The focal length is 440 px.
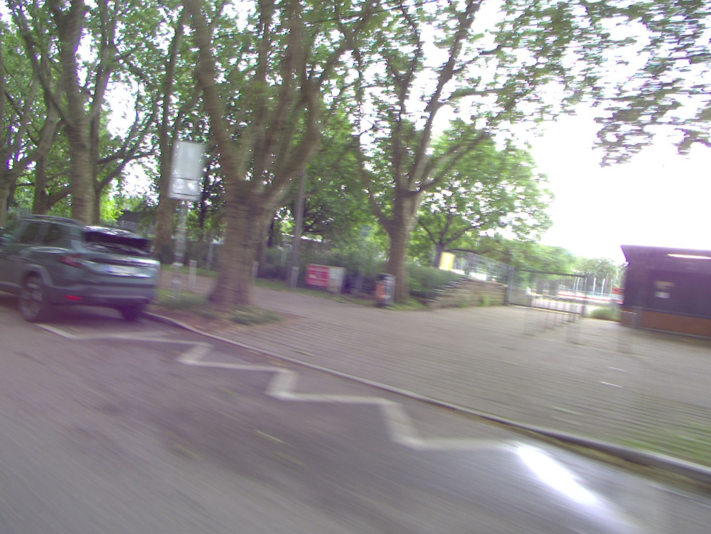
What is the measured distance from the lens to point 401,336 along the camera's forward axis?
9390 millimetres

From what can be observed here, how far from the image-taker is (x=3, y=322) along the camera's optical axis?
23.4ft

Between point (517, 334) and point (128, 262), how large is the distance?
9124mm

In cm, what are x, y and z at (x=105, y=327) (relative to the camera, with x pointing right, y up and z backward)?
(-426, -100, -778)

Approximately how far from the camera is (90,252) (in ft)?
23.8

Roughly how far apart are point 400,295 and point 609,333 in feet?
23.7

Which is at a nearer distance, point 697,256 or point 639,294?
point 697,256

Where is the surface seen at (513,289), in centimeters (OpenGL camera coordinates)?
(960, -129, -2600)

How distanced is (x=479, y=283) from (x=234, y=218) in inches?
551

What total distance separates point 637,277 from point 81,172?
21.1 meters

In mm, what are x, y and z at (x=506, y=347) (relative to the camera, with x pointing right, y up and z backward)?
(3305, -1687, -9324)

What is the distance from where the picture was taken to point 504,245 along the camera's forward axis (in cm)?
2705

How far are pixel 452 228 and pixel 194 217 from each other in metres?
21.7

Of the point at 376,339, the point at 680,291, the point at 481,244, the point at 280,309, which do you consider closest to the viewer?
the point at 376,339

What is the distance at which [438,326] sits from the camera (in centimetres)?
1143

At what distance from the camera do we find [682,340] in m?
14.8

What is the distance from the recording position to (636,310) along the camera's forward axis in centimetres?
1815

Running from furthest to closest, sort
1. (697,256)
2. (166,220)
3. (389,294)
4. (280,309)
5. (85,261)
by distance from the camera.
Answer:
(166,220), (697,256), (389,294), (280,309), (85,261)

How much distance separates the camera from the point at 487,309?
65.4 ft

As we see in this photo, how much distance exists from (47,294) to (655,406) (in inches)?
365

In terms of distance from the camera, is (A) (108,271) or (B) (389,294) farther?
(B) (389,294)

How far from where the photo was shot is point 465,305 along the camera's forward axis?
62.1 ft

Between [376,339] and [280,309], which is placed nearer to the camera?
[376,339]
